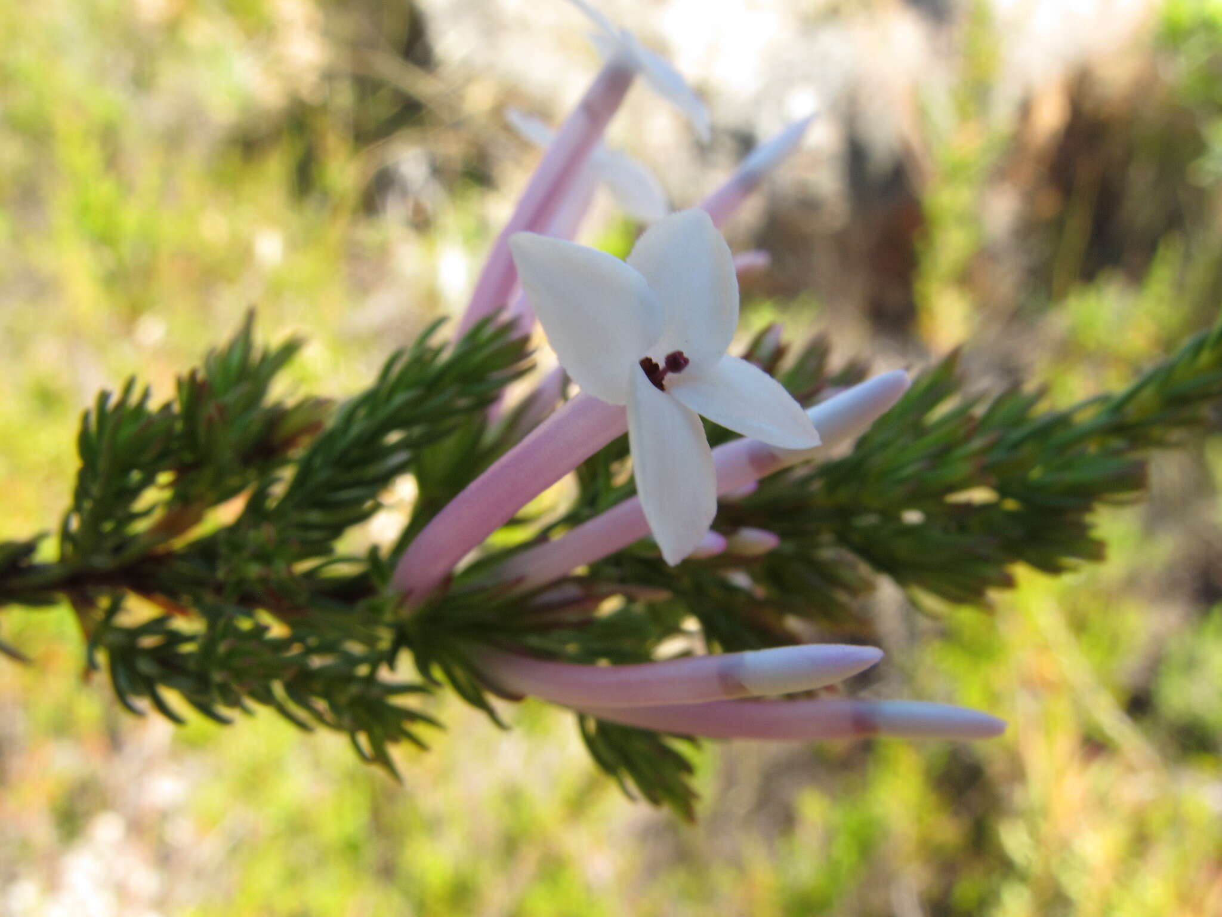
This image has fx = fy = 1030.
What's the minimum gripper opening that fits around the pink flower tube at pixel (808, 718)? Answer: Approximately 0.3 centimeters.
Report the longest visible dimension of the white flower tip at pixel (802, 667). Answer: Around 1.0 centimeters, longest side.
Need the flower petal at pixel (670, 467)'s length. Answer: Looks like 1.1 centimeters.
Estimate the distance from the camera to the flower petal at pixel (670, 467). Answer: 6.2 centimeters or so.
